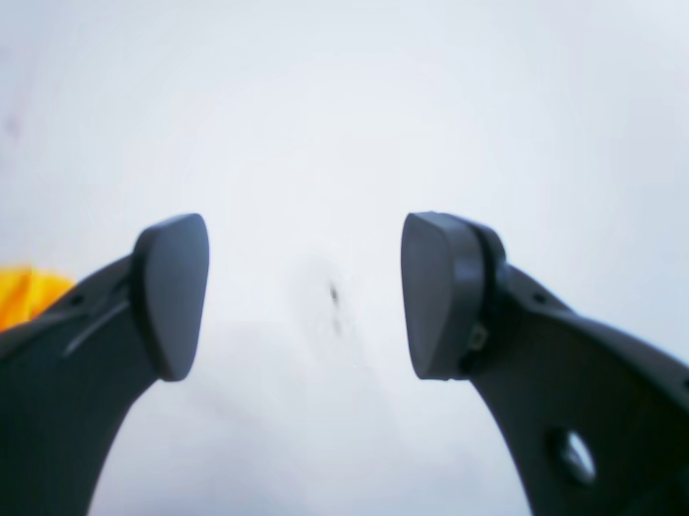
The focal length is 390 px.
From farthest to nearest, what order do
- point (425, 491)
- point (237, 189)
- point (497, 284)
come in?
point (237, 189)
point (425, 491)
point (497, 284)

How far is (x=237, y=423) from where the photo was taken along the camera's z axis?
0.165 metres

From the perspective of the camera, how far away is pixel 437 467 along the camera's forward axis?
14.7 cm

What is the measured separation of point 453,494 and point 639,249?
0.122 metres

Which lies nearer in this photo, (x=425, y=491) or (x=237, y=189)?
(x=425, y=491)

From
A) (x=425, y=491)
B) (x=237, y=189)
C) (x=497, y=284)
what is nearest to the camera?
(x=497, y=284)

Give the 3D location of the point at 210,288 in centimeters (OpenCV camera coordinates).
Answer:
(-6.9, 1.6, 19.5)

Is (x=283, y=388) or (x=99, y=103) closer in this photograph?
(x=283, y=388)

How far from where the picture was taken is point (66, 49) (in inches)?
12.65

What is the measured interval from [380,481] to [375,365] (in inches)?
1.71

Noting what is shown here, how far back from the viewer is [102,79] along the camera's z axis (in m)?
0.291

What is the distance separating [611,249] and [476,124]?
3.40 inches

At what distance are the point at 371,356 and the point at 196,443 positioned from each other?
0.280 feet

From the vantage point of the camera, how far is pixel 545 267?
6.71 inches

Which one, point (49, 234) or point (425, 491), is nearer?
point (425, 491)

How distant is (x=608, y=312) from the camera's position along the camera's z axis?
0.159 metres

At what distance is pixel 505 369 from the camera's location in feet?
0.264

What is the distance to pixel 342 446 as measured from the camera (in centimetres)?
15.5

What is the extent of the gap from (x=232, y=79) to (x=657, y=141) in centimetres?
23.8

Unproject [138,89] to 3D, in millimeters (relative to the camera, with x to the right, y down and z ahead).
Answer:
(-152, -124, 276)

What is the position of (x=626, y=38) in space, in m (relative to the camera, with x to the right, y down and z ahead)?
(0.143, -0.112, 0.208)

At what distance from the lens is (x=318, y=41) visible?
0.257 meters

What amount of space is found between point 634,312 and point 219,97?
0.252 meters
